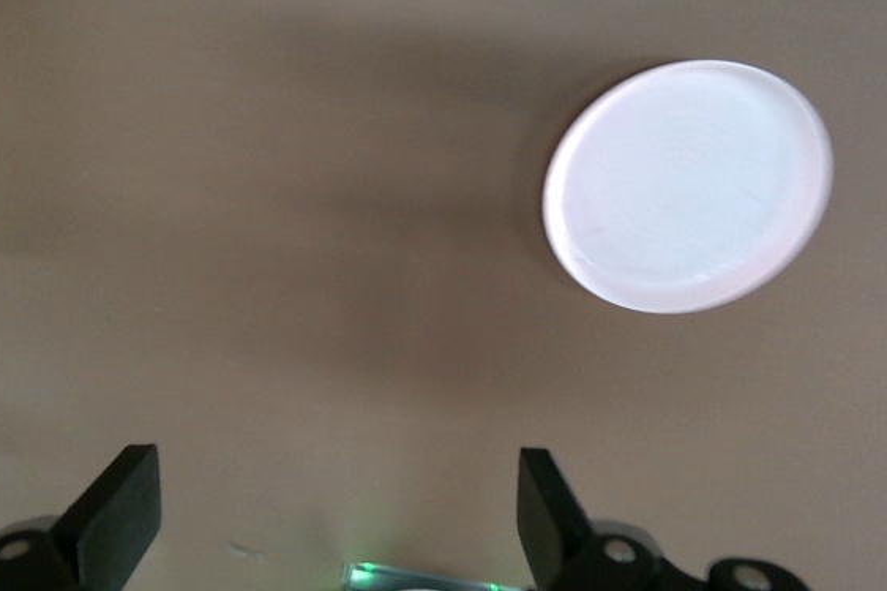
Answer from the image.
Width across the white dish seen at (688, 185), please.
188 mm
